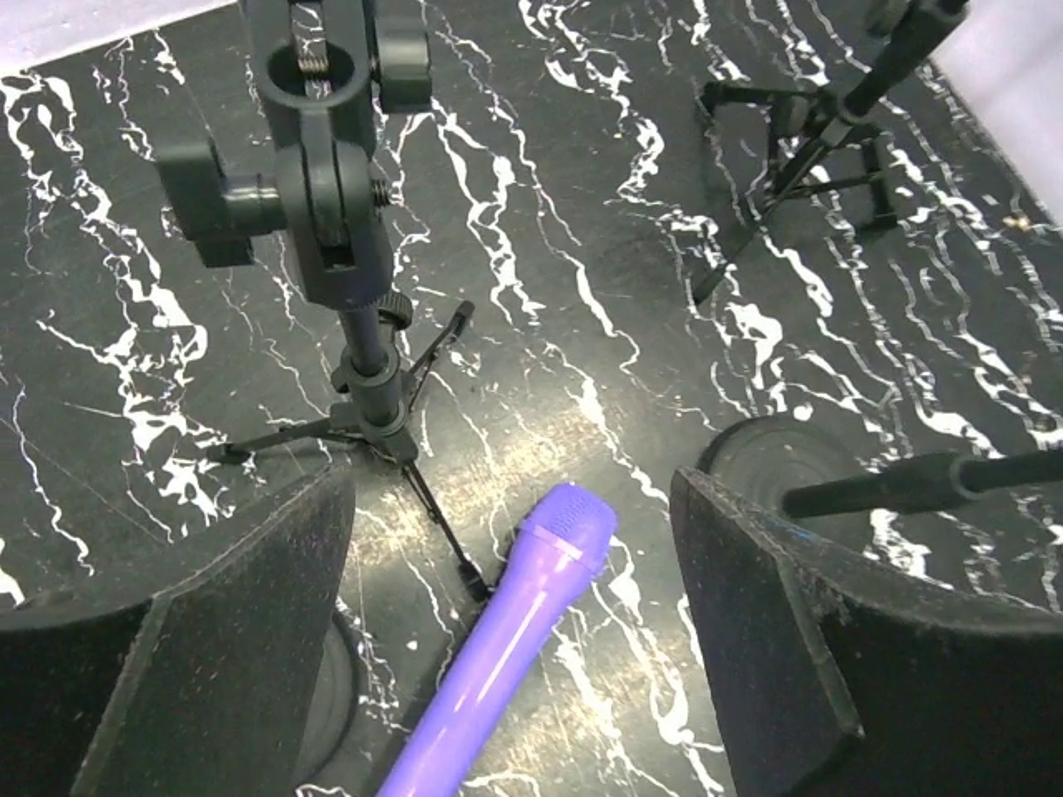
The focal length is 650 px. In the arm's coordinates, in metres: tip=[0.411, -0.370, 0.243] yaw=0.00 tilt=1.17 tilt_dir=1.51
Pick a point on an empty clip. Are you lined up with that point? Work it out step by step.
Empty clip: at (324, 158)
Where the gripper would land if it went straight down: (454, 550)
Error right in the picture ~ -0.040 m
Error up in the picture ~ 0.048 m
Picture right, in the arm's axes = (cos(yaw), sin(yaw)) = (cos(0.00), sin(0.00)) = (1.000, 0.000)
Picture up, in the arm's axes = (-sin(yaw), cos(yaw)) = (0.000, 1.000)
Move = error right * picture right + error up * picture up = -0.040 * (1.000, 0.000) + 0.048 * (0.000, 1.000) = (-0.040, 0.048) m
Target = tip + move = (0.411, -0.370) + (-0.040, 0.048) = (0.371, -0.322) m
Distance to move = sqrt((-0.040)**2 + 0.048**2) = 0.062 m
Lined up (within 0.02 m)? 0.062 >= 0.02, so no
